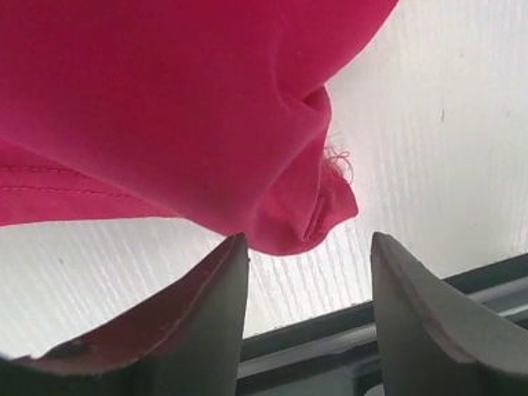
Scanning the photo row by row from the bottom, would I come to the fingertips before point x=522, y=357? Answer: no
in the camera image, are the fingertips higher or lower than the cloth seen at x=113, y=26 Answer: lower
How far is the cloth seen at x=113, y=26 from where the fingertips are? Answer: 7.7 centimetres
